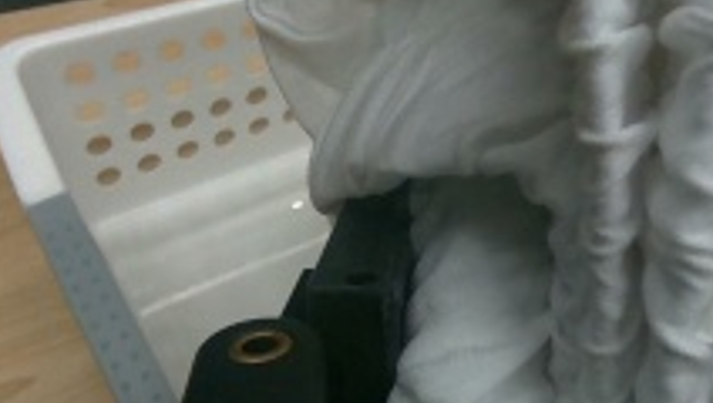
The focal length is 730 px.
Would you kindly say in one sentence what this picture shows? It shows a close view of black gripper parts and bunched whitish fabric in front of a white basket with holes, on a wooden surface.
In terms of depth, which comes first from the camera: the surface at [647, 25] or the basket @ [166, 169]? the surface at [647, 25]
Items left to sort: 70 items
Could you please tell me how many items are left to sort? There are 70 items left to sort.
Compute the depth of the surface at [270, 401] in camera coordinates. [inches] 2.6 inches
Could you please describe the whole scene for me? A white plastic basket with rows of round holes and a grey section on its rim rests on a light wooden surface. In front of it are black gripper parts, one with a brass-coloured ring set into it. Wrinkled whitish fabric fills much of the right side of the view.
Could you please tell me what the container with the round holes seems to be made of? It seems to be made of plastic.
